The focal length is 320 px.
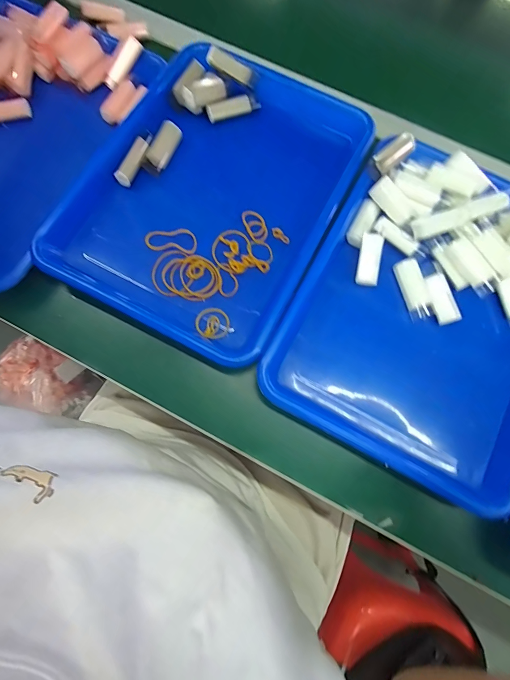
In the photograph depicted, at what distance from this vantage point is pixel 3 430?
232mm

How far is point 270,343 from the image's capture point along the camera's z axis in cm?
29.9

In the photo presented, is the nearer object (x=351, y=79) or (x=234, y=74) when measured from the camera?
(x=234, y=74)

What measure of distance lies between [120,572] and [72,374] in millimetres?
809

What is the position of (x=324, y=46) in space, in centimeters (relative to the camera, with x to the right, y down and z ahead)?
(34.2, -144.5, 158.6)

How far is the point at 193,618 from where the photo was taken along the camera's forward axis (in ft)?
0.685

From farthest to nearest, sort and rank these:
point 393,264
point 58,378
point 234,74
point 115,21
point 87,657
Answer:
point 58,378 > point 115,21 > point 234,74 > point 393,264 > point 87,657

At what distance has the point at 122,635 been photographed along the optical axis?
0.185 meters

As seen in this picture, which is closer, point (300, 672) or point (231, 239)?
point (300, 672)

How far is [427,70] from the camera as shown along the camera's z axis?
155.1cm

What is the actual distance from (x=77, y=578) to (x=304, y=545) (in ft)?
1.097

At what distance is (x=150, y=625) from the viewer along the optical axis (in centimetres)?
19.5

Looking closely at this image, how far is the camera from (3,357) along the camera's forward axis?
0.910m

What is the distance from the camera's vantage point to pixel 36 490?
205mm

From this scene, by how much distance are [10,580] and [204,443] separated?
0.325 m

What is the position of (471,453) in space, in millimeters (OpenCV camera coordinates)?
(197, 103, 293)

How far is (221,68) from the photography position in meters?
0.368

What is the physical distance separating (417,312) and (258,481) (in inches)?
12.64

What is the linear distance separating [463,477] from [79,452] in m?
0.327

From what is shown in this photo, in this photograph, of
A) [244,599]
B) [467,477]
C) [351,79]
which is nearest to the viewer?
[244,599]

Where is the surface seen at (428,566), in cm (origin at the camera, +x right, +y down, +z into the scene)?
(39.8, 51.8, 73.9)

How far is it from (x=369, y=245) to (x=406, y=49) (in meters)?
1.811

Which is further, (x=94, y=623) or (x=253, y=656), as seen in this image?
(x=253, y=656)
